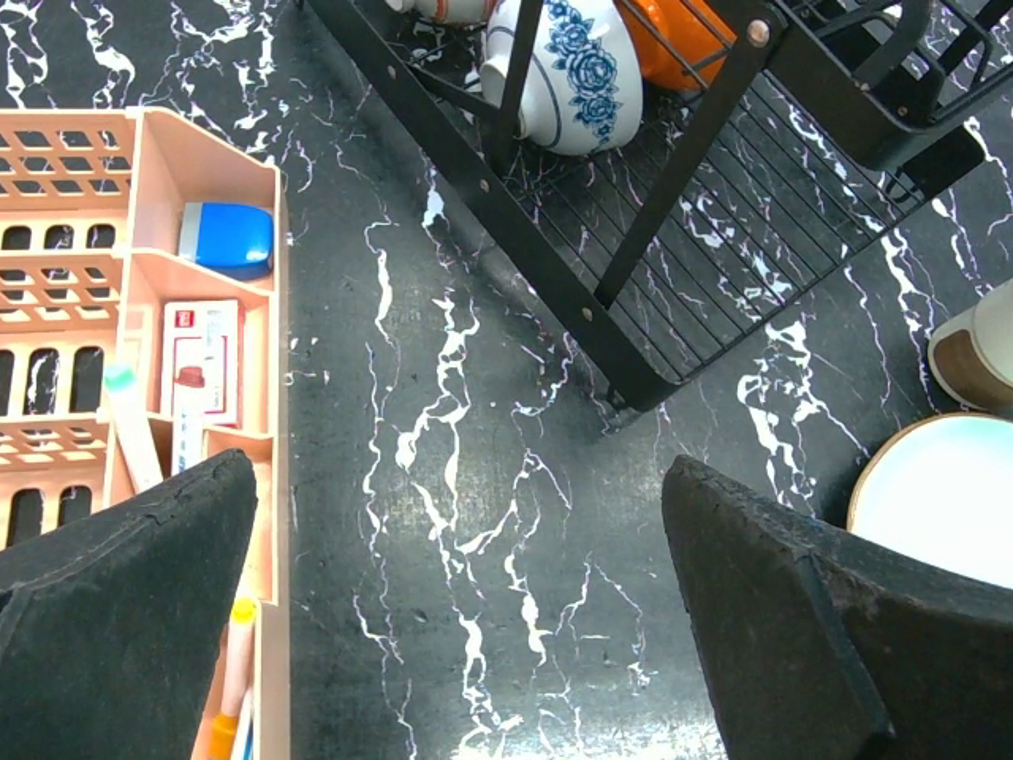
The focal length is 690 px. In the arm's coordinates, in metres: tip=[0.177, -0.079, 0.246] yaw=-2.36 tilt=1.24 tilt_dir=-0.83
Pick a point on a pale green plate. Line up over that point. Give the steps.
Pale green plate: pixel (997, 507)
Where the gripper would land: (413, 572)
Gap right in the picture ≈ 0.351 m
Gap up in the picture ≈ 0.039 m
Picture right, in the arm's axes = (cos(yaw), sin(yaw)) = (cos(-2.36), sin(-2.36)) = (-0.710, -0.704)
Picture up, in the arm's axes = (-sin(yaw), cos(yaw)) = (0.704, -0.710)
Move = gap right * picture right + gap up * picture up = 0.351 * (-0.710, -0.704) + 0.039 * (0.704, -0.710) = (-0.222, -0.275) m
Target = tip + move = (0.177, -0.079) + (-0.222, -0.275) = (-0.045, -0.354) m
Length of the move = sqrt((-0.222)^2 + (-0.275)^2) = 0.353 m
Lined up before the move (within 0.02 m)? 0.353 >= 0.02, so no
